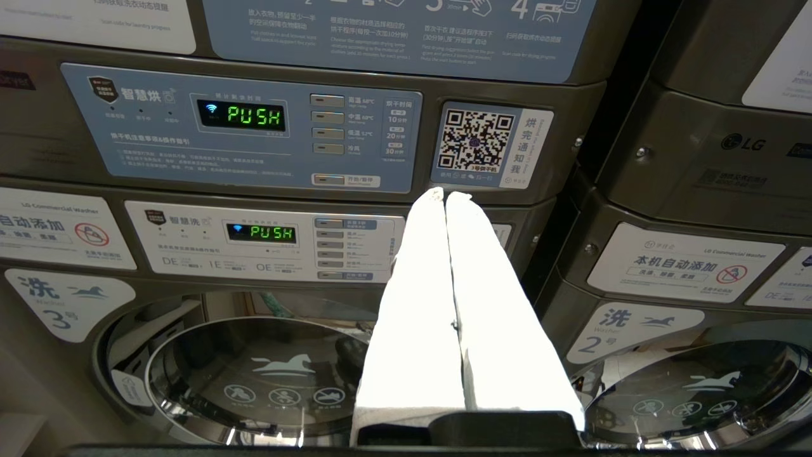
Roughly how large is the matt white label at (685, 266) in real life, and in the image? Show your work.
Actual size ≈ 19.2 cm
Opposite edges: (601, 255), (757, 276)
Size in the image = √((757 − 601)² + (276 − 255)²) = 157 px
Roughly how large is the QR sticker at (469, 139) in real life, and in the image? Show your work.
Actual size ≈ 6.1 cm
Opposite edges: (442, 136), (506, 145)
Size in the image = √((506 − 442)² + (145 − 136)²) = 65 px
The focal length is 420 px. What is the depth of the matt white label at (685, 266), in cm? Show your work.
Distance from the camera = focal length × actual size ÷ size in the image = 420 × 19.2 ÷ 157 = 51.4 cm
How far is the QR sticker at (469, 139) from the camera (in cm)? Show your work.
Distance from the camera = focal length × actual size ÷ size in the image = 420 × 6.1 ÷ 65 = 39.4 cm
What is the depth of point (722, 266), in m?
0.497
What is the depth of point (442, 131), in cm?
37.8
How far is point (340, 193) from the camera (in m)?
0.407
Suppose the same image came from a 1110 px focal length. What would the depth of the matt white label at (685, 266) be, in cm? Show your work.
Distance from the camera = focal length × actual size ÷ size in the image = 1110 × 19.2 ÷ 157 = 135.7 cm
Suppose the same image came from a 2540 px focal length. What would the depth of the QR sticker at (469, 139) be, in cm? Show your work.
Distance from the camera = focal length × actual size ÷ size in the image = 2540 × 6.1 ÷ 65 = 238.4 cm
